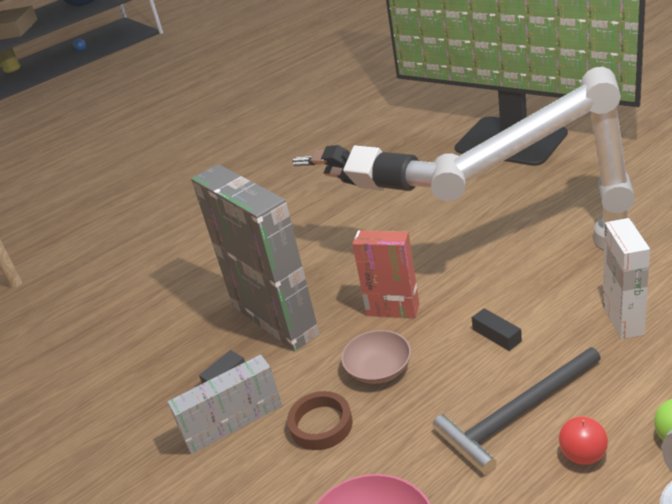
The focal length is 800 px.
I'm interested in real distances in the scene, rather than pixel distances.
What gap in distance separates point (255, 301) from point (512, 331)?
0.447 meters

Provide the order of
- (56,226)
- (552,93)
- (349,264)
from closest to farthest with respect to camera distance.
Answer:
(349,264) < (552,93) < (56,226)

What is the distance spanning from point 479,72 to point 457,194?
0.580 meters

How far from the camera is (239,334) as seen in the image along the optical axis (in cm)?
146.0

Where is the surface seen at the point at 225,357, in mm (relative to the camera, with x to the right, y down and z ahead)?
(-189, 180, 1369)

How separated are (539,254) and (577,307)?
16.3 centimetres

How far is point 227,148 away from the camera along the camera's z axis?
2069 millimetres

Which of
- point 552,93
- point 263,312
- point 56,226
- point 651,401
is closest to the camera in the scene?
point 651,401

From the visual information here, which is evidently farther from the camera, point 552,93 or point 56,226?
point 56,226

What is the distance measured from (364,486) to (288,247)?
1.311ft

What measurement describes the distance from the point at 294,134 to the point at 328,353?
839 mm

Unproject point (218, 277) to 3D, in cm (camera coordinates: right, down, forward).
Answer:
(-23.6, 5.2, 161.5)

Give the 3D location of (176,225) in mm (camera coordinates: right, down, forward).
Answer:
(-358, -60, 1805)

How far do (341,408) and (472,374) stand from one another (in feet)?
0.712

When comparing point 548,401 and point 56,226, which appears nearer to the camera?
point 548,401

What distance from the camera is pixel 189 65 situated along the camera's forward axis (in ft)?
8.502

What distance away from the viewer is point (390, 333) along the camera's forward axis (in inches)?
52.91

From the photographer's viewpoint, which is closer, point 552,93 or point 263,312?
point 263,312

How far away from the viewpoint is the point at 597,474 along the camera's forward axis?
3.577 ft

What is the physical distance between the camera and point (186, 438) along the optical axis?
122.7 cm

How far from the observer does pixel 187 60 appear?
8.631ft

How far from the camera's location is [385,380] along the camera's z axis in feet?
4.159

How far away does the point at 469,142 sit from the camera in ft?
6.080
